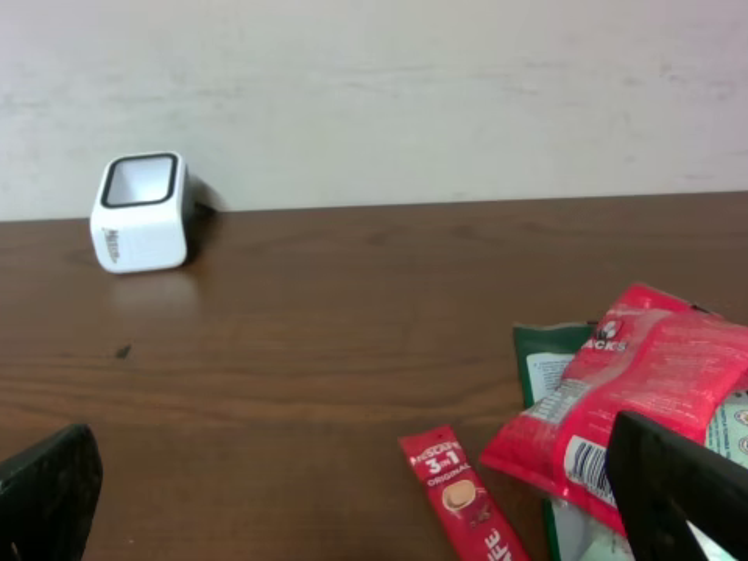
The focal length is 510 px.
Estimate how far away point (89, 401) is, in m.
0.35
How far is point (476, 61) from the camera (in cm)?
53.4
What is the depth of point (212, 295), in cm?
46.6
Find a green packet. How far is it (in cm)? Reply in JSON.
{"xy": [546, 345], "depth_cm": 36.9}
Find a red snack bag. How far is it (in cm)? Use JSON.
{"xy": [480, 535], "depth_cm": 24.1}
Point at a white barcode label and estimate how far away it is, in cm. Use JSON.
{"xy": [585, 465], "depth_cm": 22.9}
